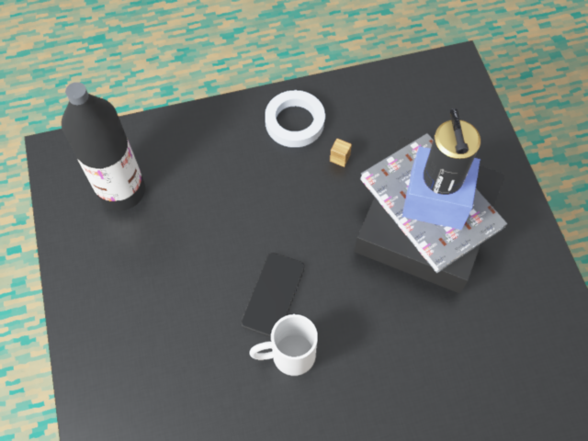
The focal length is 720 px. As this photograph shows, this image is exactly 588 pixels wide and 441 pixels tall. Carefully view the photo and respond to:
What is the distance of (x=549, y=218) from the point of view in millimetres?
1316

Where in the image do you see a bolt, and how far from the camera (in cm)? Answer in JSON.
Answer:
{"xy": [458, 132], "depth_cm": 103.8}

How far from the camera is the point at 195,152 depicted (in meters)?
1.379

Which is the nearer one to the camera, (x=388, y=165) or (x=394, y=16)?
(x=388, y=165)

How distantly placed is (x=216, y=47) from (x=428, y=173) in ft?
4.704

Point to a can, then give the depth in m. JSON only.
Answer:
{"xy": [447, 162], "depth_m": 1.058}

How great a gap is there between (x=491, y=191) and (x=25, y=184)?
4.792ft

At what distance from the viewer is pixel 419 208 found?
118.4cm

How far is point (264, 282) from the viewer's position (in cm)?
125.5

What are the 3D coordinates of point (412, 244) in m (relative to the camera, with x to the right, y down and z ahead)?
(0.200, 0.041, 1.224)

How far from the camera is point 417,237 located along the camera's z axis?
121.0 centimetres

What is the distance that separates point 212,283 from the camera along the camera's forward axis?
126.4cm

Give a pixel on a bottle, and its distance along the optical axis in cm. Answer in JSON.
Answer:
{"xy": [102, 148], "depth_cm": 113.7}

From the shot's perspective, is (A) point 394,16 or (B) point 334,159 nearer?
(B) point 334,159

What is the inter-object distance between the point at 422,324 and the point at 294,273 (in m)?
0.236

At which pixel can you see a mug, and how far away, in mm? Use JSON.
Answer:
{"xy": [291, 344], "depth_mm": 1212}

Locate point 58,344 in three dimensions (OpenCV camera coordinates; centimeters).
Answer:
(-39.7, 20.8, 121.7)

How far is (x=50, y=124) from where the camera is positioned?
7.399 feet

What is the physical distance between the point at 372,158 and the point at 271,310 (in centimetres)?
35.8

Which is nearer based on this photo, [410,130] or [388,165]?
[388,165]

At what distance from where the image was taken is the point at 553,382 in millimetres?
1187
